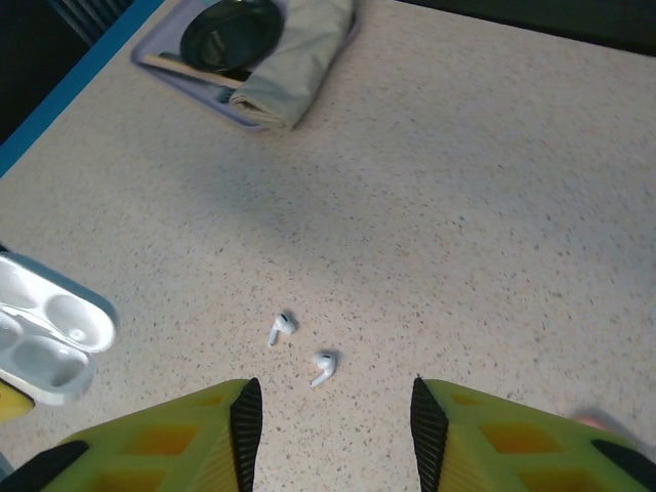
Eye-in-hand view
To reach the white charging case @ 55,323, which way would the white earbud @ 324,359 need to slide across the image, right or left?
A. right B. left
B
To end up at the white earbud, does the white charging case @ 55,323 have to move farther from the camera or closer to it?
A. closer B. farther
B
